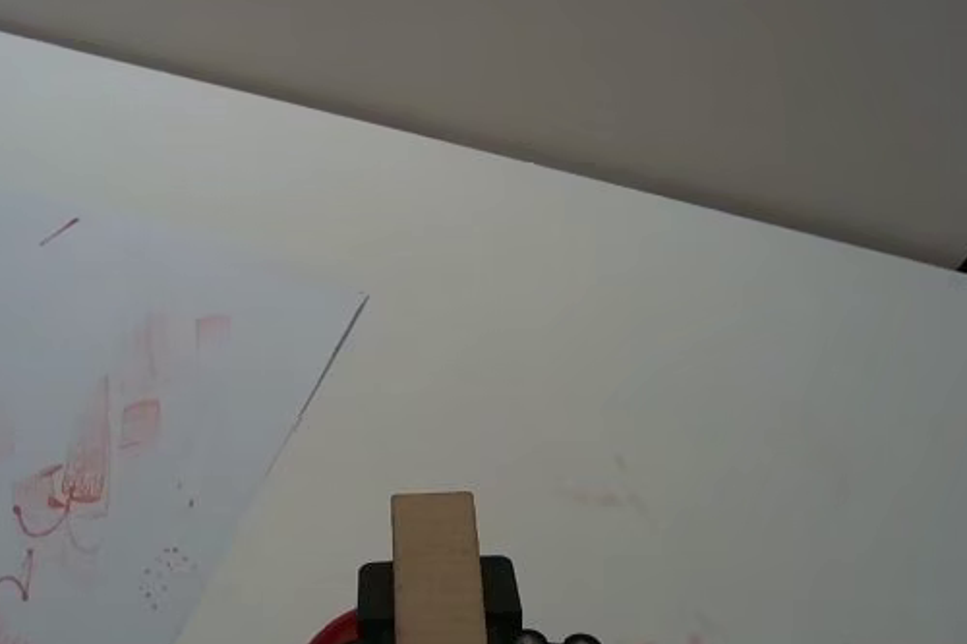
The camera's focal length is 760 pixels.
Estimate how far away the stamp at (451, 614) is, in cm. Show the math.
Physical size: about 1.7 cm
Edge pixels: (395, 617), (484, 613)
Apparent size = sqrt((484 - 395)^2 + (617 - 613)^2) = 89 px
Distance = focal length * physical size / apparent size = 760 * 1.7 / 89 = 14.5 cm
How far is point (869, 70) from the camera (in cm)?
31.8
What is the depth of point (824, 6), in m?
0.304
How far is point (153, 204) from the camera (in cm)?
32.8
